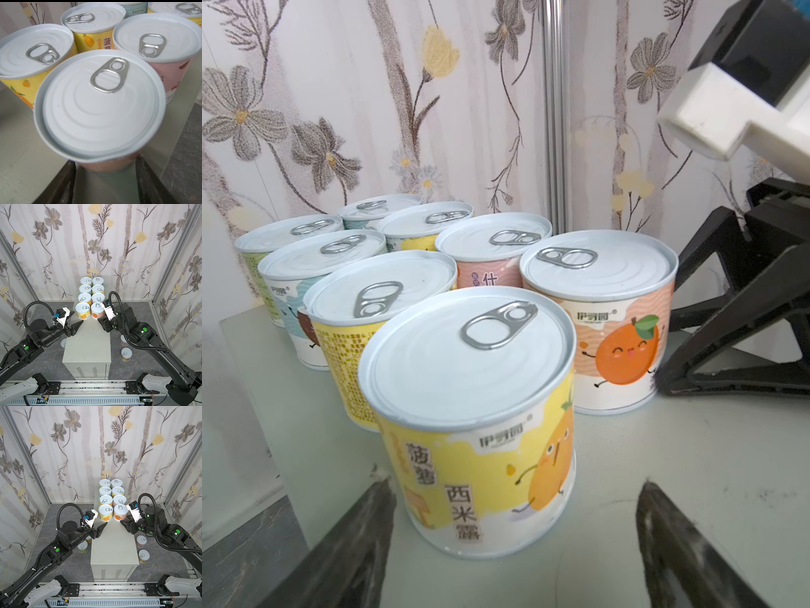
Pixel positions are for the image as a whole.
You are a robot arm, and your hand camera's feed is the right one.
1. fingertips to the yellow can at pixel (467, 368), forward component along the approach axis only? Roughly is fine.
approximately 3 centimeters
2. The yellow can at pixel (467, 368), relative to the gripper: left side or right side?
left
